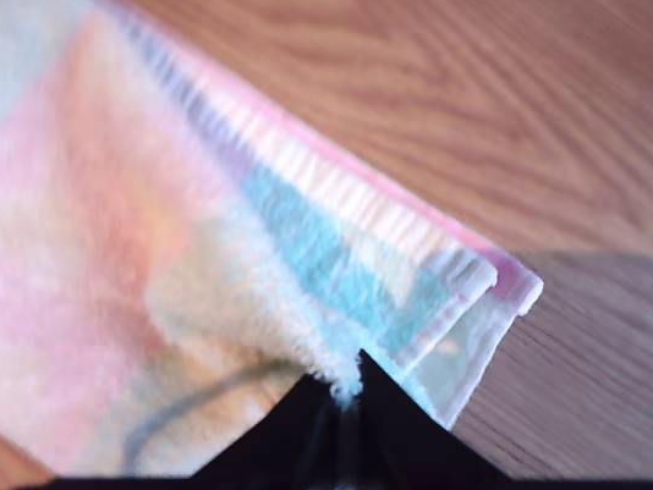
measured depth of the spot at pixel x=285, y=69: 7.3 inches
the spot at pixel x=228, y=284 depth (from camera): 6.6 inches
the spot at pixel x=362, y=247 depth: 6.7 inches
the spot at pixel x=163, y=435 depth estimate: 6.5 inches
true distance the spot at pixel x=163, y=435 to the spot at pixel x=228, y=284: 1.9 inches
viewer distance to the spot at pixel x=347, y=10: 7.4 inches
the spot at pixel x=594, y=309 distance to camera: 6.7 inches
